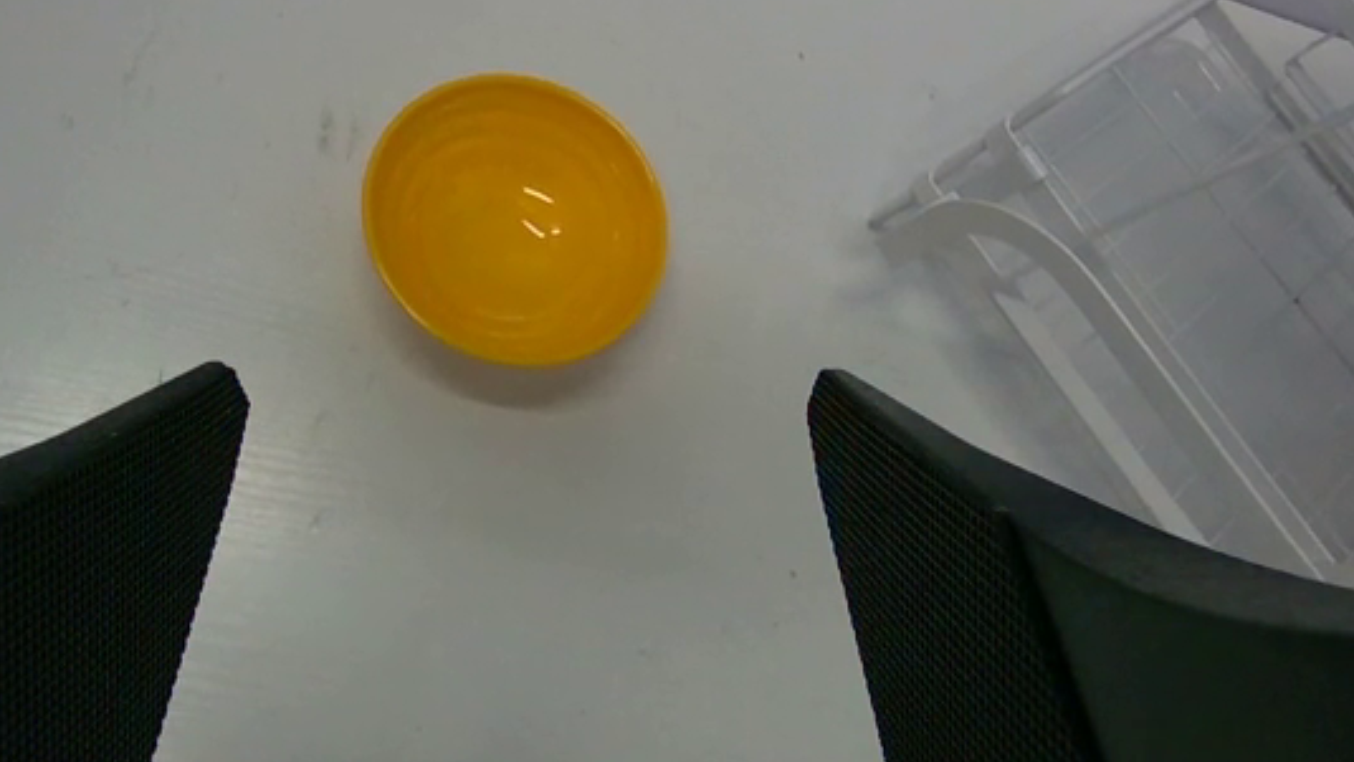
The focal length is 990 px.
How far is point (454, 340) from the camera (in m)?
0.376
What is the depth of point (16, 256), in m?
0.387
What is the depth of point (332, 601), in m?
0.377
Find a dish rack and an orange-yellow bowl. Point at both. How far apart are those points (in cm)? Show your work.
Dish rack: at (1162, 224), depth ≈ 55.8 cm
Orange-yellow bowl: at (509, 201), depth ≈ 42.8 cm
Gap across the image ≈ 36.4 cm
Depth gap = 55.8 - 42.8 = 13.0 cm
Distance = sqrt(gap across the image^2 + depth gap^2) = sqrt(36.4^2 + 13.0^2) = 38.7 cm
